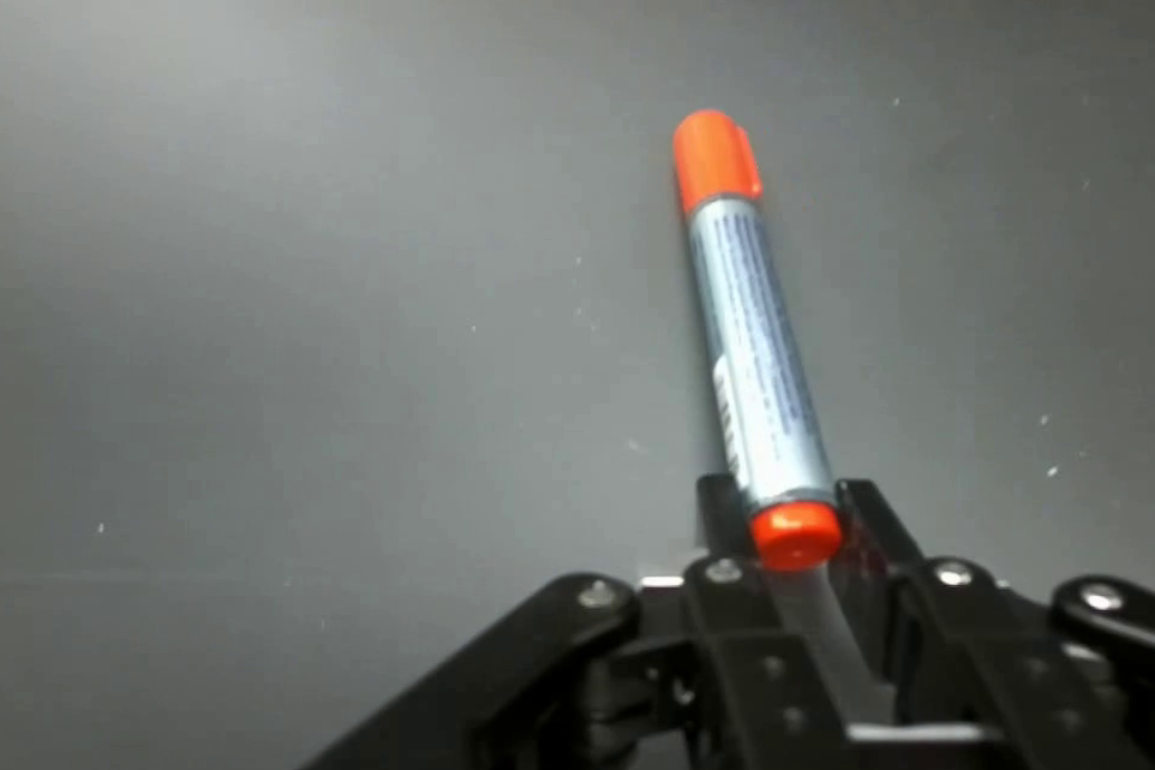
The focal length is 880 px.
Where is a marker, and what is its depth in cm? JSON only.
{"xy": [760, 334], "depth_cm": 18.6}
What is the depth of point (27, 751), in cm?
21.4
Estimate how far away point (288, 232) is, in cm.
24.3
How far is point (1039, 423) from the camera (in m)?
0.218
